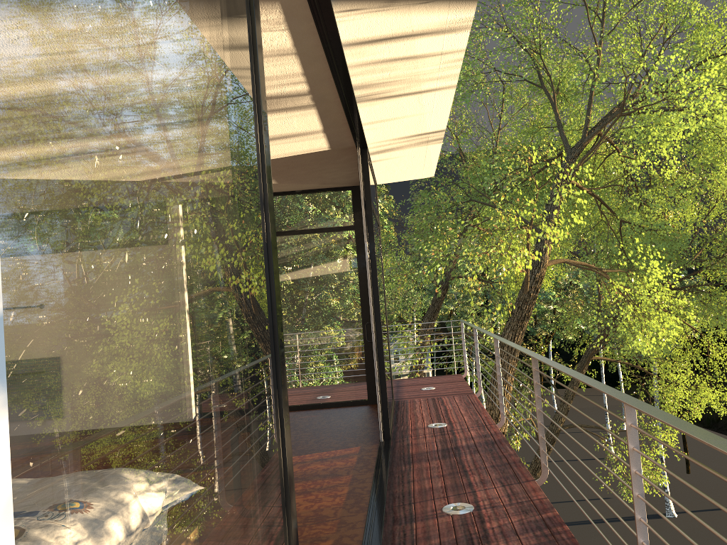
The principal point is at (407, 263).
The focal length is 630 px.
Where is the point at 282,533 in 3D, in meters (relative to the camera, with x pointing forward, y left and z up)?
(0.99, 0.20, -0.43)

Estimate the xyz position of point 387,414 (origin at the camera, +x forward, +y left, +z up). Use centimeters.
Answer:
(526, 17, -127)

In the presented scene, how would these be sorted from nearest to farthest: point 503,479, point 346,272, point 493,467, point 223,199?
point 223,199 < point 503,479 < point 493,467 < point 346,272

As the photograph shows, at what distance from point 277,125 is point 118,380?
3948mm

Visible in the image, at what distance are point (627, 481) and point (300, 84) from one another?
13.7 metres

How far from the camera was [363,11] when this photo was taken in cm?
289

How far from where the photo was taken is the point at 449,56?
378 centimetres

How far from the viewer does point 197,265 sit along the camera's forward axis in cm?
69

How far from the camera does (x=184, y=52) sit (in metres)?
0.70

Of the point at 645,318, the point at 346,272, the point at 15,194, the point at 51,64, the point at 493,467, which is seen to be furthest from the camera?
the point at 645,318

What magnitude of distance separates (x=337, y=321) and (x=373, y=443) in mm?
2142

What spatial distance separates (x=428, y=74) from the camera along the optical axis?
13.1ft

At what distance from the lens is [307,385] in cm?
707

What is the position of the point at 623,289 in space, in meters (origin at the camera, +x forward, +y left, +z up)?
(10.37, -3.57, -0.43)

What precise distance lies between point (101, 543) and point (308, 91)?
139 inches

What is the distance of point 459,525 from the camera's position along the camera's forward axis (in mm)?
3214

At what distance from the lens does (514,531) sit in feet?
10.1

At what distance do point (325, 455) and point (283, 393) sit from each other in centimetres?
411

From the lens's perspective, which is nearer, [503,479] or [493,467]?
[503,479]

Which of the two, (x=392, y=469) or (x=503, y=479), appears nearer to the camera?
(x=503, y=479)

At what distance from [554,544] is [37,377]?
2.93 m

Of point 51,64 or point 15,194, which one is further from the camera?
point 51,64

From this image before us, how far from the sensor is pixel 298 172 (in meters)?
5.79
